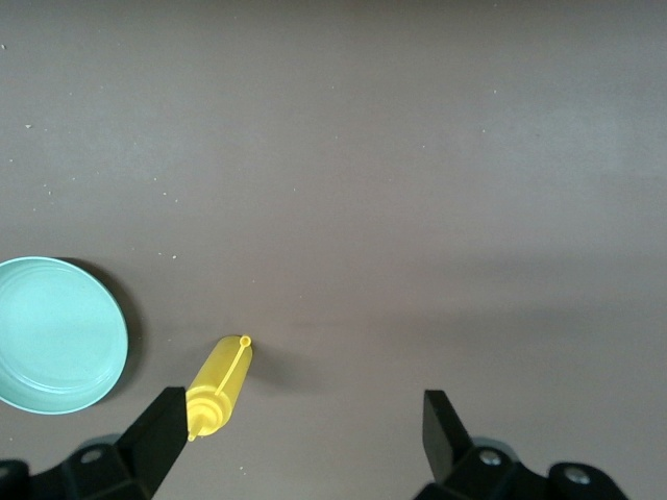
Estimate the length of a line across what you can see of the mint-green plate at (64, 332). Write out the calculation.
True size ≈ 19.1 cm
Edges: (64, 261), (64, 413)
Size in pixels = 413 − 261 = 152 px
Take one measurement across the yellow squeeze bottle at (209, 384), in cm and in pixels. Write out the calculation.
True size ≈ 4.4 cm
Edges: (194, 379), (237, 395)
Size in pixels = √((237 − 194)² + (395 − 379)²) = 46 px
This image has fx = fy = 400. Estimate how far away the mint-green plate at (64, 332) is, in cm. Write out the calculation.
Depth = focal length × true size / size in pixels = 400 × 19.1 / 152 = 50.3 cm
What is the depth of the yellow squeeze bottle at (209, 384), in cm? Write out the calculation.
Depth = focal length × true size / size in pixels = 400 × 4.4 / 46 = 38.3 cm
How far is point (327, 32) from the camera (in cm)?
45.6
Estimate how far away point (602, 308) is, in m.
0.507
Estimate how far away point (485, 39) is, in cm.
45.9
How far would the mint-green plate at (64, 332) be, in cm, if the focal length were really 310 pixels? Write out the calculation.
Depth = focal length × true size / size in pixels = 310 × 19.1 / 152 = 39.0 cm
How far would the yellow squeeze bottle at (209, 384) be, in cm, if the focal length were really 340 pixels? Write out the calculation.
Depth = focal length × true size / size in pixels = 340 × 4.4 / 46 = 32.5 cm
